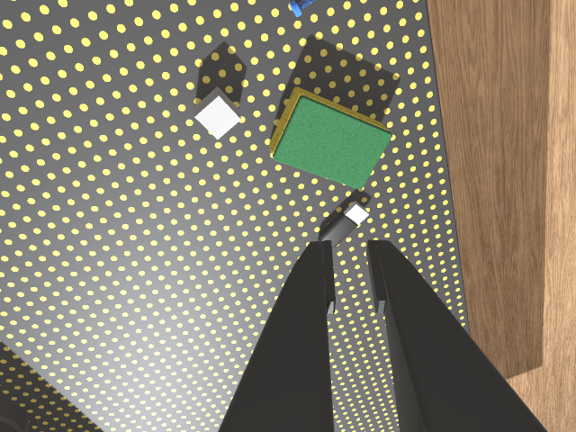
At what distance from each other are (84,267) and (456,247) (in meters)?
0.396

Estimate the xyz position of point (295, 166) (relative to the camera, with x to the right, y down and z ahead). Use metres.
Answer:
(0.007, -0.042, 0.369)

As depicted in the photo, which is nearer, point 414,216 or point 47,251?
point 47,251

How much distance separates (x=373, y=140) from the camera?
0.368 m

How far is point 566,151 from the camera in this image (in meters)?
1.230

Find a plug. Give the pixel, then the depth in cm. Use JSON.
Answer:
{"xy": [343, 224], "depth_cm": 43.2}

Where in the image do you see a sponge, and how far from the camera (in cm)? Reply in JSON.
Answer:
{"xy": [328, 139], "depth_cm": 36.1}

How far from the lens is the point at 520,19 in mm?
1002

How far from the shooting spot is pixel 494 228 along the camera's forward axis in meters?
1.340

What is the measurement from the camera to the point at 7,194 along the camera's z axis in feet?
1.217

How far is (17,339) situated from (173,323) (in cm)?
15.4

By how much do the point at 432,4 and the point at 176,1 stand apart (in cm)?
81.3

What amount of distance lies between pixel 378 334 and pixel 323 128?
12.15 inches

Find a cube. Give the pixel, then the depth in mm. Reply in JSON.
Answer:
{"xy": [217, 112], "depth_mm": 338}

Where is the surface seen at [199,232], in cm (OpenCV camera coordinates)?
(-8.5, 1.6, 42.3)

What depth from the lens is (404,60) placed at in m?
0.367

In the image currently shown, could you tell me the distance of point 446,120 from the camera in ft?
3.640

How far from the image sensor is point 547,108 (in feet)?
3.749

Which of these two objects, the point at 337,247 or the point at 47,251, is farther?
the point at 337,247
